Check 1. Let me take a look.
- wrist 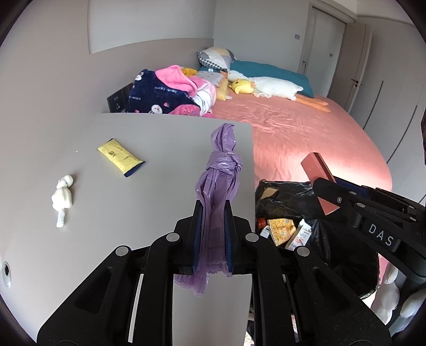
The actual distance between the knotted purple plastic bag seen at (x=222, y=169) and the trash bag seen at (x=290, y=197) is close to 377 millimeters.
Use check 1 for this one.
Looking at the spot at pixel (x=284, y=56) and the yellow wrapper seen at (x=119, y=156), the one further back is the spot at pixel (x=284, y=56).
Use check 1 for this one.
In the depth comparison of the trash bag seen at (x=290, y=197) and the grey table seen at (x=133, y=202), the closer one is the grey table.
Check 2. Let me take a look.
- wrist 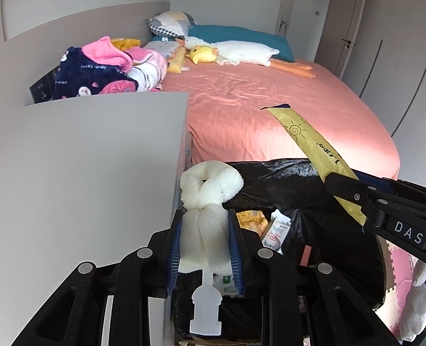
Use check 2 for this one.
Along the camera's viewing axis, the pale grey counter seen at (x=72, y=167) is 227 millimeters out.
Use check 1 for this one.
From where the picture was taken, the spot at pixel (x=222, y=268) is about 97 millimeters away.
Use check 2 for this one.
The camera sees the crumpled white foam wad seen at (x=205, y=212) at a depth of 107 millimeters.
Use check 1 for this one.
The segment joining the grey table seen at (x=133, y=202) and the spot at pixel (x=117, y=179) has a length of 64 millimeters.
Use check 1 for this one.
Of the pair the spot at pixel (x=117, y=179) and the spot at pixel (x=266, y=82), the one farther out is the spot at pixel (x=266, y=82).
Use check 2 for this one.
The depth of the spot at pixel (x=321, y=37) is 2278 millimeters.
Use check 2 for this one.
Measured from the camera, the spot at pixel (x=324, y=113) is 986 millimeters away.
